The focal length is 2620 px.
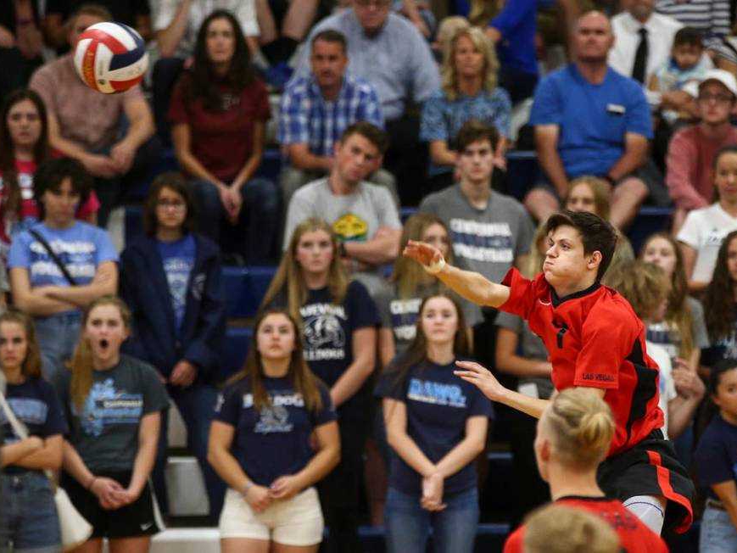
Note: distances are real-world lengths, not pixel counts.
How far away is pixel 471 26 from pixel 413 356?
6377 millimetres

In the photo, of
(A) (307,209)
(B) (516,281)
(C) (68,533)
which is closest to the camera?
(B) (516,281)

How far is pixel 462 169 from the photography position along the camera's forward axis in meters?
18.3

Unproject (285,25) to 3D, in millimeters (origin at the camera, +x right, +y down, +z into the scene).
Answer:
(-749, -2258, 23564)

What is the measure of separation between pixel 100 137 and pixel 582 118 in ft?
12.3

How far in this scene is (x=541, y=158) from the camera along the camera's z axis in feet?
65.4

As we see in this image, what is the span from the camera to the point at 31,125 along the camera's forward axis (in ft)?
60.5

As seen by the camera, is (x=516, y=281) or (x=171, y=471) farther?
(x=171, y=471)

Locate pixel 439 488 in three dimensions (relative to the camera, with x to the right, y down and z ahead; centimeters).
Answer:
(42, 125, 1540)

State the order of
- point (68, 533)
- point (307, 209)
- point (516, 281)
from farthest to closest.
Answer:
point (307, 209) > point (68, 533) > point (516, 281)

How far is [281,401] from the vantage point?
15829 mm

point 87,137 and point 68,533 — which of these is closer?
point 68,533

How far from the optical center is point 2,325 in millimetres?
15292

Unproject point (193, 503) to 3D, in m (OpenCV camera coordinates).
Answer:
(-1.16, 1.51, 17.44)

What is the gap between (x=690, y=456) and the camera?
16716mm

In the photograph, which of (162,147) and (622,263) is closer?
(622,263)

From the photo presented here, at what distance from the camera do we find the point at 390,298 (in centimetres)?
1730

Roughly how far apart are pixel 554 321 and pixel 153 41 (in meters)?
12.9

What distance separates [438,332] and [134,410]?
1.91 metres

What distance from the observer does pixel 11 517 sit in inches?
585

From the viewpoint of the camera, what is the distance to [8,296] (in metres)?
18.1

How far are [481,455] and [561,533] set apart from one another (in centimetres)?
937

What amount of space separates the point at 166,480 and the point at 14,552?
2683 millimetres
